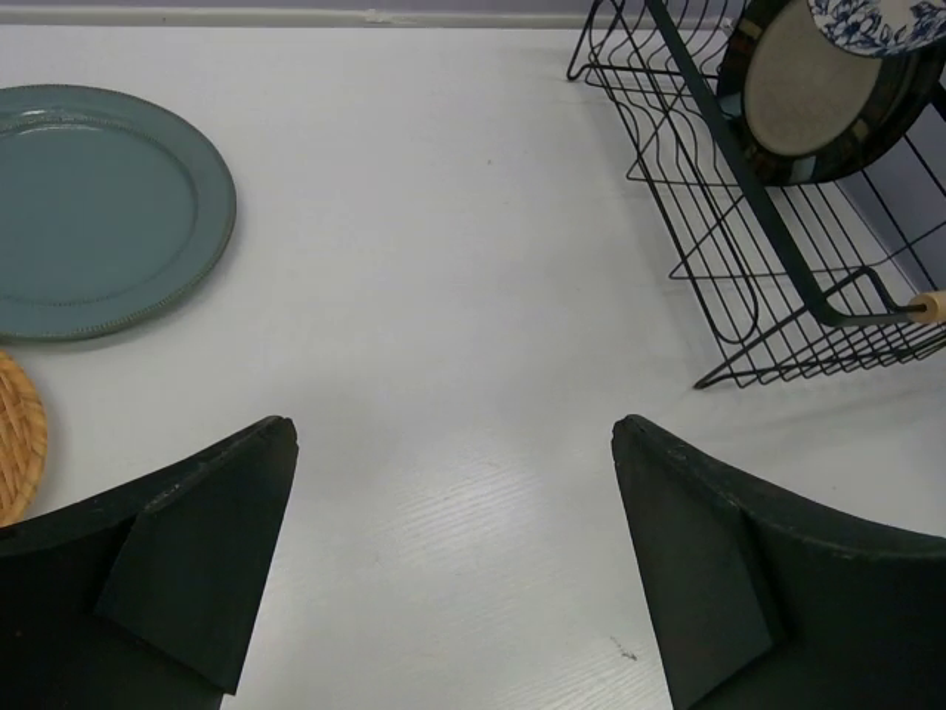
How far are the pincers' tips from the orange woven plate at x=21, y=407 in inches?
12.5 inches
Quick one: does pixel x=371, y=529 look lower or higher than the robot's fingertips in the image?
lower
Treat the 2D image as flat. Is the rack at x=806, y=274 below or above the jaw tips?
above
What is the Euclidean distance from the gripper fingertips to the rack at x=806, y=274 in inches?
12.8 inches
